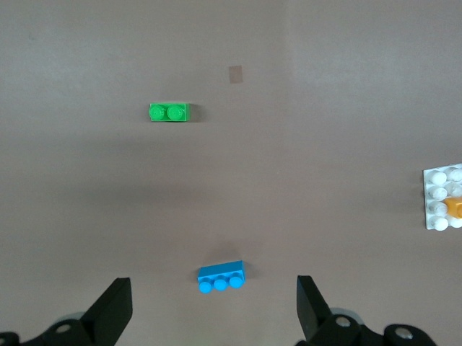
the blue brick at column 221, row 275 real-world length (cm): 9.9
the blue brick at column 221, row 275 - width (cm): 5.6
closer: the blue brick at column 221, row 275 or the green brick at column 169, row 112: green brick
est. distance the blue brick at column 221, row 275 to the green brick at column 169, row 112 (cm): 33.5
